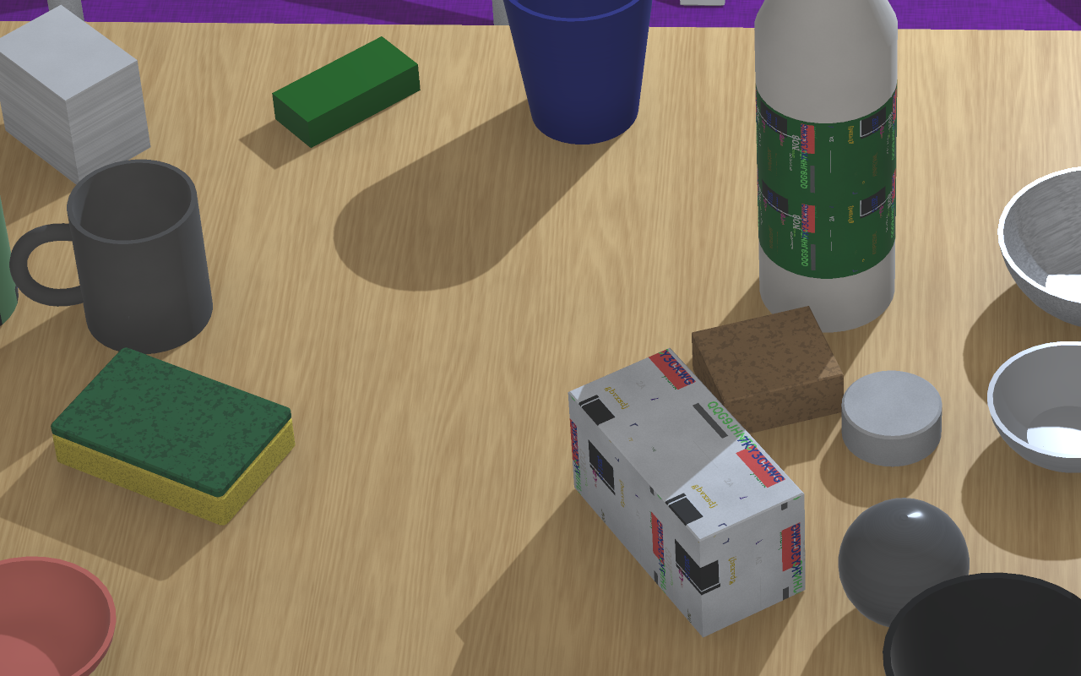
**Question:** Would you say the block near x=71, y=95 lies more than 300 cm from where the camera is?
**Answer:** no

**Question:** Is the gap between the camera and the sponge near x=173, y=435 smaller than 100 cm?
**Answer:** no

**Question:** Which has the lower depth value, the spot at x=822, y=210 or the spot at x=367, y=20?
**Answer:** spot at x=822, y=210

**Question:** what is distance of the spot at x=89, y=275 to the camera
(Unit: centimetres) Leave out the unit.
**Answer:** 219

